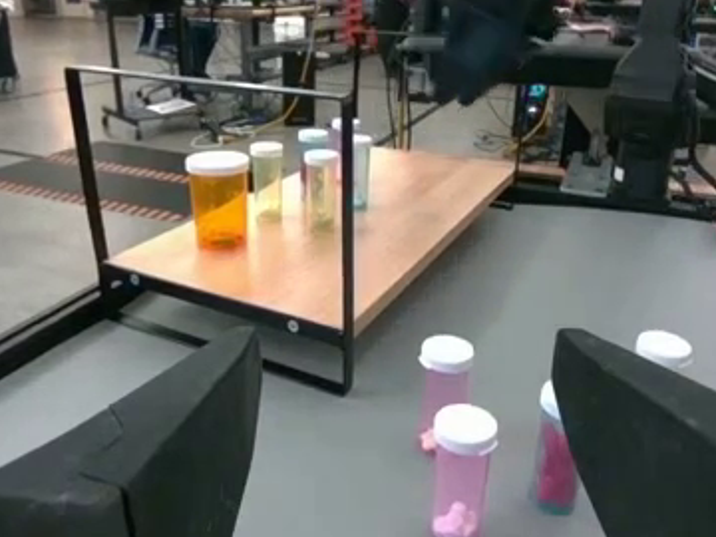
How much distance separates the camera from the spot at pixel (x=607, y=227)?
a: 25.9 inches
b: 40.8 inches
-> a: 25.9 inches
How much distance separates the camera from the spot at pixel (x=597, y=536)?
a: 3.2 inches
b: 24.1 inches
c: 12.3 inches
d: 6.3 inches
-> c: 12.3 inches
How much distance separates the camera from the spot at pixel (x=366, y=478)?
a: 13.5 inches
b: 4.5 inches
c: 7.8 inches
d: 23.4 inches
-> a: 13.5 inches
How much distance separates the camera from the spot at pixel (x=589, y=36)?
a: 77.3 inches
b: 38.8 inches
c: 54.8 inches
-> b: 38.8 inches
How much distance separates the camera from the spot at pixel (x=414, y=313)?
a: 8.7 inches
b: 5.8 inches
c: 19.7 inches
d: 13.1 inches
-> c: 19.7 inches
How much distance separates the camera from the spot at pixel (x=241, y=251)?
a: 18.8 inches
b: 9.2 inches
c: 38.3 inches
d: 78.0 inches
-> a: 18.8 inches
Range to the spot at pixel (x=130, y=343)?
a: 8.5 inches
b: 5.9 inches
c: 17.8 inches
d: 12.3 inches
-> c: 17.8 inches
